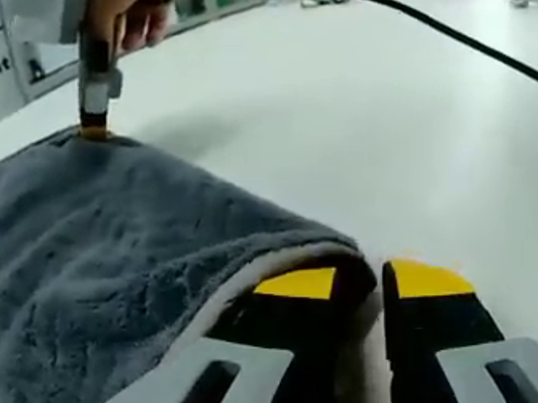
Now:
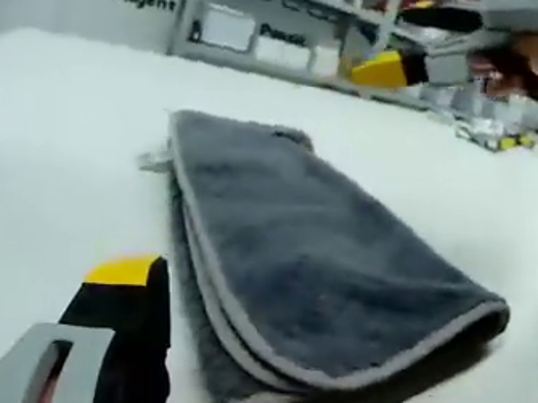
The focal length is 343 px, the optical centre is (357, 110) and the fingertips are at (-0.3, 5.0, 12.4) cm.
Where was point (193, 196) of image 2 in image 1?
out of view
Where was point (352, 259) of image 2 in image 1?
[98, 279]
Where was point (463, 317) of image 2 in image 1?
[213, 299]
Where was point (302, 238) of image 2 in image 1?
[43, 277]
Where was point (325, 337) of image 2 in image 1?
out of view
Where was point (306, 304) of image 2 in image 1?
[49, 379]
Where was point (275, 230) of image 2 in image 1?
[24, 282]
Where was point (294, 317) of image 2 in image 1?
out of view
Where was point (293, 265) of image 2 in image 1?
[26, 327]
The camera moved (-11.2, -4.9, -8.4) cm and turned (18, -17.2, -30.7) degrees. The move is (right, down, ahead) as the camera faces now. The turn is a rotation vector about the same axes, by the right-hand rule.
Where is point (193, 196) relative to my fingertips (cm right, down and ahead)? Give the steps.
In image 1: out of view, so can't triangulate
Depth: about 21.5 cm
Right of the camera: about -11.5 cm
Down from the camera: about 6.0 cm
Offset = (right, down, depth) - fingertips = (-11.5, 6.0, 21.5) - (-0.3, 5.0, 12.4) = (-11.2, 1.0, 9.1) cm
If I closed now, would that point be between the fingertips? no
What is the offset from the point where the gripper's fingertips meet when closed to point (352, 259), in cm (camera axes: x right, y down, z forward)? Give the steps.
In image 1: (98, 279)
Lens distortion: too large to triangulate
Depth: about 20.2 cm
Right of the camera: about -0.3 cm
Down from the camera: about 9.4 cm
Offset = (right, down, depth) - fingertips = (-0.3, 9.4, 20.2) - (-0.3, 5.0, 12.4) = (0.0, 4.4, 7.8) cm
If I closed now, would that point be between the fingertips? no
